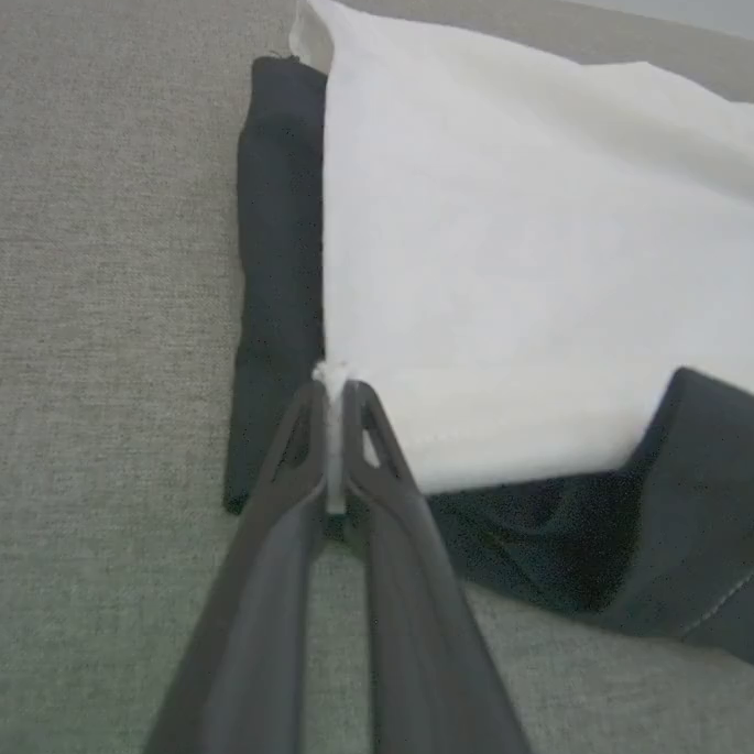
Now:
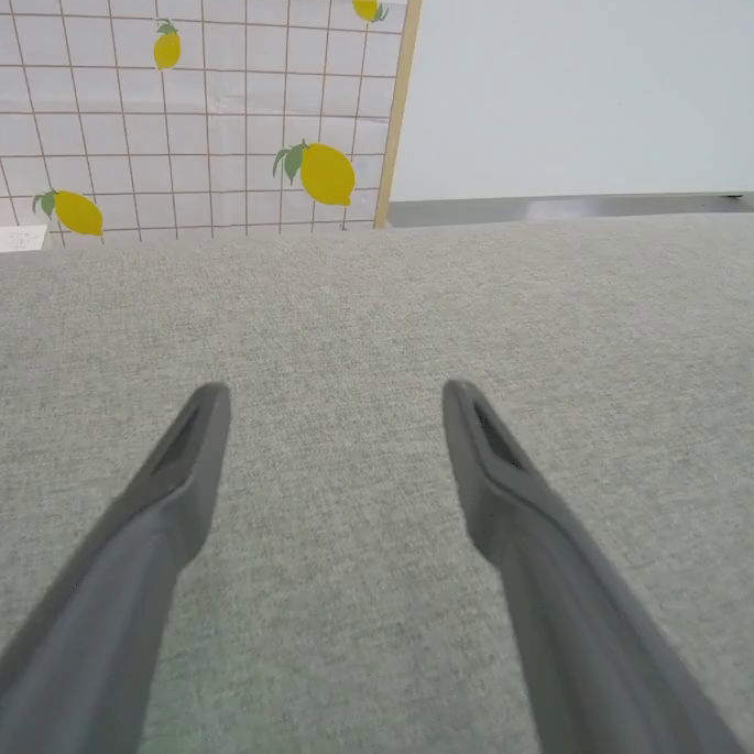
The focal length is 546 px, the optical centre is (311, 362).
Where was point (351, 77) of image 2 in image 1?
out of view
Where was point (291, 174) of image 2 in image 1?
out of view
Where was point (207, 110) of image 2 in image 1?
out of view
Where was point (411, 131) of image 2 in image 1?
out of view
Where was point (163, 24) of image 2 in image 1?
out of view
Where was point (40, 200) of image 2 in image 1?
out of view
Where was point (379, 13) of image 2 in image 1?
out of view
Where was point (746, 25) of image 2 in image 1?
out of view
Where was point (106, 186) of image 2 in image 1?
out of view
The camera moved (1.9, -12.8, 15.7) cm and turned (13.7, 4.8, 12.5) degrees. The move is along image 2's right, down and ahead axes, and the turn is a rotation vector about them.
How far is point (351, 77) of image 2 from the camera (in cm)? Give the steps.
Match in image 1: out of view, so can't triangulate
Depth ≈ 65.6 cm
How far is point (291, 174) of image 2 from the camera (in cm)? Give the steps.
Match in image 1: out of view, so can't triangulate
Depth ≈ 71.5 cm
